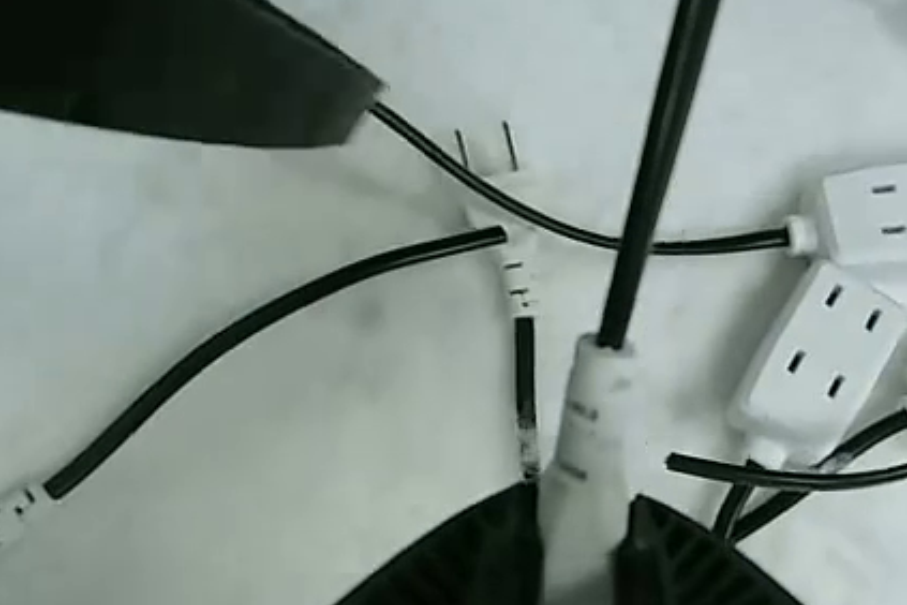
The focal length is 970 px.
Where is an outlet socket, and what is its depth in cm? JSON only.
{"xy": [903, 215], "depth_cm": 26.9}
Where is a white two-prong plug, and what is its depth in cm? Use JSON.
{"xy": [582, 425], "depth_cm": 12.1}
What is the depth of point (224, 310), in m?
0.249
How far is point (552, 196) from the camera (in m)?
0.274
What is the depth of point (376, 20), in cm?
28.3
